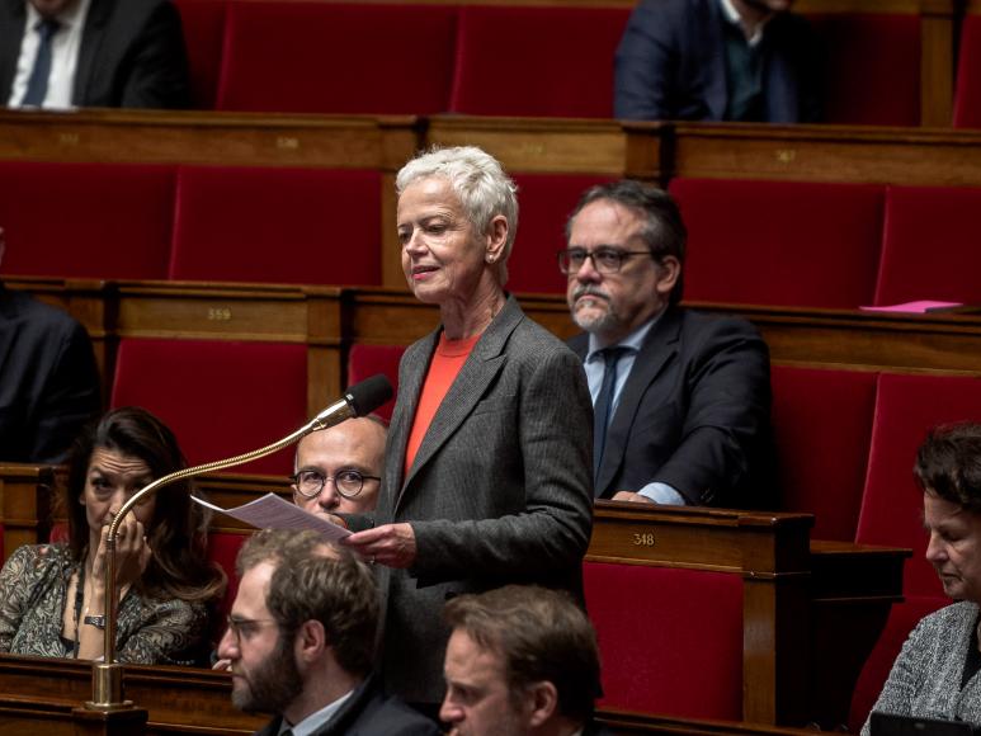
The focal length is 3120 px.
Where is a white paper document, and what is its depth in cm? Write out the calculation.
Position in the image: (279, 517)
Opposite edges: (192, 499), (349, 531)
Apparent size = √((349 − 192)² + (531 − 499)²) = 160 px
Physical size ≈ 20.8 cm
Depth = focal length × physical size ÷ apparent size = 3120 × 20.8 ÷ 160 = 405.6 cm
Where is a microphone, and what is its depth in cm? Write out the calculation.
Position in the image: (355, 401)
Opposite edges: (314, 427), (388, 382)
Apparent size = √((388 − 314)² + (427 − 382)²) = 87 px
Physical size ≈ 11.9 cm
Depth = focal length × physical size ÷ apparent size = 3120 × 11.9 ÷ 87 = 426.8 cm
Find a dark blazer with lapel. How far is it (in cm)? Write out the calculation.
Position in the image: (485, 489)
Opposite edges: (410, 701), (539, 329)
Apparent size = √((539 − 410)² + (701 − 329)²) = 394 px
Physical size ≈ 53.7 cm
Depth = focal length × physical size ÷ apparent size = 3120 × 53.7 ÷ 394 = 425.2 cm
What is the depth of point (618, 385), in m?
5.75
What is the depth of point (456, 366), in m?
4.36
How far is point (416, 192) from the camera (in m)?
4.33
